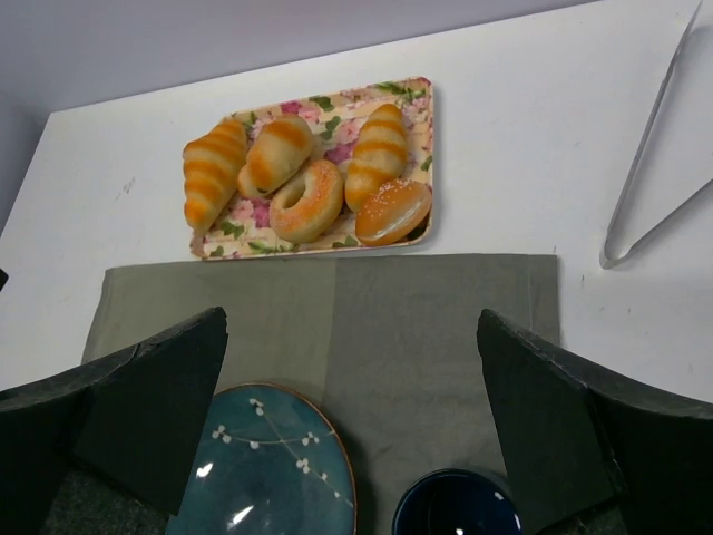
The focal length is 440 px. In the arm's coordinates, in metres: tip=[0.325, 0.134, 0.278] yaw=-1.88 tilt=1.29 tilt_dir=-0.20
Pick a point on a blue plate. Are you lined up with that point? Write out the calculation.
Blue plate: pixel (271, 465)
Where the gripper would land if lowered vertically: (465, 397)
Gap right in the image ≈ -0.184 m
Gap up in the image ≈ -0.058 m
Image right, in the arm's axes = (cos(yaw), sin(yaw)) = (cos(-1.88), sin(-1.88)) = (-0.304, -0.953)
Image up, in the arm's axes = (-sin(yaw), cos(yaw)) = (0.953, -0.304)
Move = gap right × image right + gap up × image up = -0.184 × (-0.304, -0.953) + (-0.058) × (0.953, -0.304) = (0.001, 0.193) m
Target = tip + move = (0.325, 0.134) + (0.001, 0.193) = (0.326, 0.327) m
Length of the move = √(0.001² + 0.193²) = 0.193 m
Lined up (within 0.02 m)? 0.193 ≥ 0.02, so no
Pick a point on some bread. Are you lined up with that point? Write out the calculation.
Bread: pixel (214, 158)
Where the gripper would land if lowered vertically: (465, 397)
Gap right in the image ≈ -0.263 m
Gap up in the image ≈ 0.273 m
Image right, in the arm's axes = (cos(yaw), sin(yaw)) = (cos(-1.88), sin(-1.88)) = (-0.304, -0.953)
Image up, in the arm's axes = (-sin(yaw), cos(yaw)) = (0.953, -0.304)
Move = gap right × image right + gap up × image up = -0.263 × (-0.304, -0.953) + 0.273 × (0.953, -0.304) = (0.340, 0.168) m
Target = tip + move = (0.325, 0.134) + (0.340, 0.168) = (0.665, 0.302) m
Length of the move = √(0.340² + 0.168²) = 0.379 m
Lined up (within 0.02 m)? 0.379 ≥ 0.02, so no
